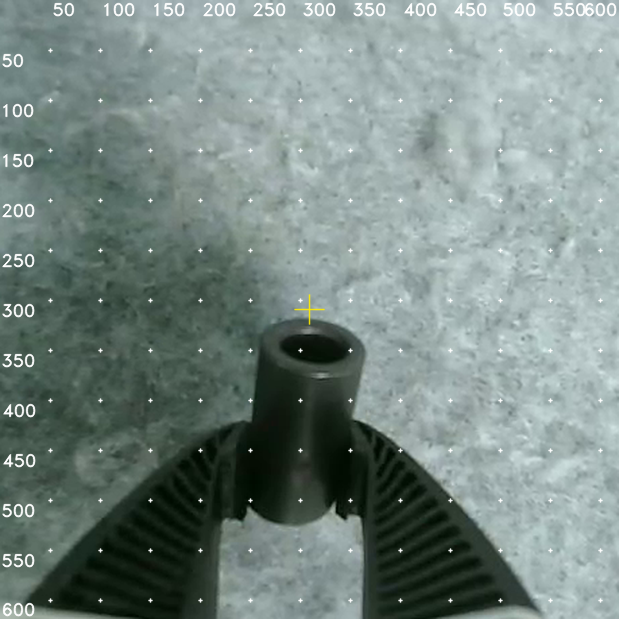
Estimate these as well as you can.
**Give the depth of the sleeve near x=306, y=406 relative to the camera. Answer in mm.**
107

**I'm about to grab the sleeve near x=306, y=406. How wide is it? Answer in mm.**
19

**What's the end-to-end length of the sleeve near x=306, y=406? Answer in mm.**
40

